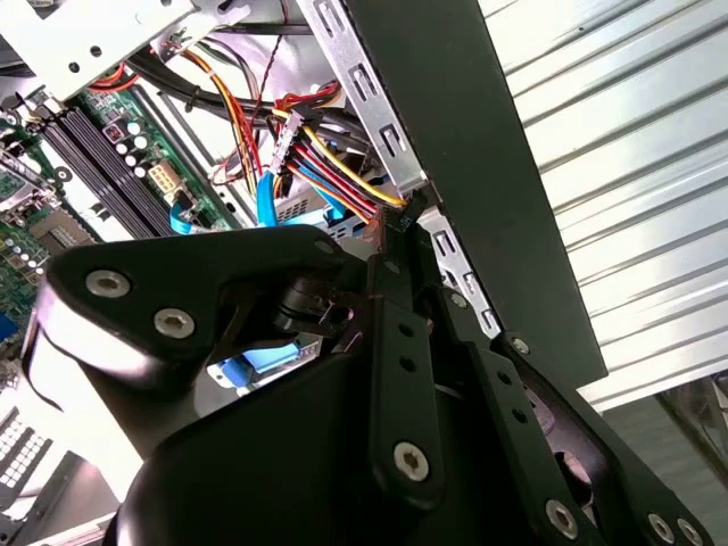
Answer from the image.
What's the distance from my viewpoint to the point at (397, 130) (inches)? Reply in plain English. The point at (397, 130) sits about 6.3 inches away.
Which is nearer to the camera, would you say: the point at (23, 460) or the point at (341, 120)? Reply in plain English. The point at (341, 120) is nearer the lens.
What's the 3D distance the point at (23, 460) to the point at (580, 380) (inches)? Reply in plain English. Looks like 16.7 inches.
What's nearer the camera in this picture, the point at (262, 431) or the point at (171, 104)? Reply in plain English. The point at (262, 431), it seems.
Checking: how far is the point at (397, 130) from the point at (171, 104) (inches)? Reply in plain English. About 8.5 inches apart.
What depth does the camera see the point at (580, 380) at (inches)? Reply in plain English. 8.6 inches or so.
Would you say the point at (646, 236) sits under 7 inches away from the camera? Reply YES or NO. NO.
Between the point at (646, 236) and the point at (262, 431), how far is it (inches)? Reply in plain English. Close to 16.0 inches.
